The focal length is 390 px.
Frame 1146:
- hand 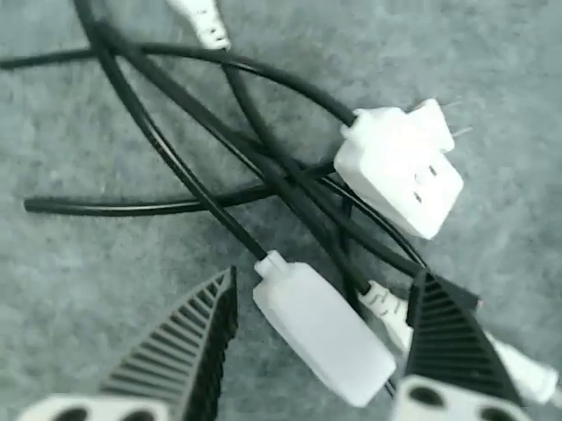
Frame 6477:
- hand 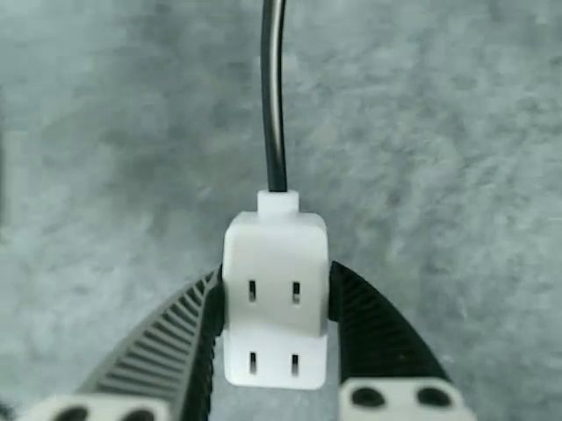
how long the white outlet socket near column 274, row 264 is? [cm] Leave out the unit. 5.9
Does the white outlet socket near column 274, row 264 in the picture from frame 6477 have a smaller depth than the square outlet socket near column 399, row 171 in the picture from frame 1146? Yes
